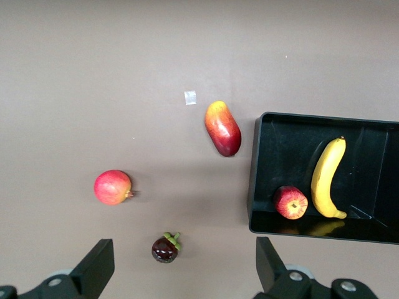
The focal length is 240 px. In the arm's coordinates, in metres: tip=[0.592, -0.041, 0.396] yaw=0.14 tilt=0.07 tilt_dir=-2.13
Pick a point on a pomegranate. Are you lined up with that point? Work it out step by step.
Pomegranate: pixel (112, 186)
Spot straight below the gripper: (205, 153)
Offset right in the picture ≈ -0.196 m
Offset up in the picture ≈ -0.057 m
Picture right, in the arm's axes = (cos(yaw), sin(yaw)) = (cos(0.14), sin(0.14)) = (0.990, 0.140)
Picture up, in the arm's axes = (-sin(yaw), cos(yaw)) = (-0.140, 0.990)
Move = offset right * picture right + offset up * picture up = -0.196 * (0.990, 0.140) + (-0.057) * (-0.140, 0.990) = (-0.186, -0.084) m
Goal = tip + move = (0.592, -0.041) + (-0.186, -0.084) = (0.406, -0.125) m
Distance to move = sqrt((-0.186)^2 + (-0.084)^2) = 0.204 m
Lined up (within 0.02 m)? 0.204 >= 0.02, so no
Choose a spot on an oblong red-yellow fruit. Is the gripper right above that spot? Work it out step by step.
Oblong red-yellow fruit: pixel (222, 128)
Spot straight below the gripper: (205, 153)
Offset right in the picture ≈ 0.040 m
Offset up in the picture ≈ 0.060 m
Picture right, in the arm's axes = (cos(yaw), sin(yaw)) = (cos(0.14), sin(0.14)) = (0.990, 0.140)
Picture up, in the arm's axes = (-sin(yaw), cos(yaw)) = (-0.140, 0.990)
Move = offset right * picture right + offset up * picture up = 0.040 * (0.990, 0.140) + 0.060 * (-0.140, 0.990) = (0.031, 0.065) m
Goal = tip + move = (0.592, -0.041) + (0.031, 0.065) = (0.623, 0.024) m
Distance to move = sqrt(0.031^2 + 0.065^2) = 0.072 m
Lined up (within 0.02 m)? 0.072 >= 0.02, so no
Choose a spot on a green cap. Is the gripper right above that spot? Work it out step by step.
Green cap: pixel (172, 240)
Spot straight below the gripper: (205, 153)
Offset right in the picture ≈ -0.080 m
Offset up in the picture ≈ -0.199 m
Picture right, in the arm's axes = (cos(yaw), sin(yaw)) = (cos(0.14), sin(0.14)) = (0.990, 0.140)
Picture up, in the arm's axes = (-sin(yaw), cos(yaw)) = (-0.140, 0.990)
Move = offset right * picture right + offset up * picture up = -0.080 * (0.990, 0.140) + (-0.199) * (-0.140, 0.990) = (-0.051, -0.208) m
Goal = tip + move = (0.592, -0.041) + (-0.051, -0.208) = (0.541, -0.249) m
Distance to move = sqrt((-0.051)^2 + (-0.208)^2) = 0.214 m
Lined up (within 0.02 m)? 0.214 >= 0.02, so no
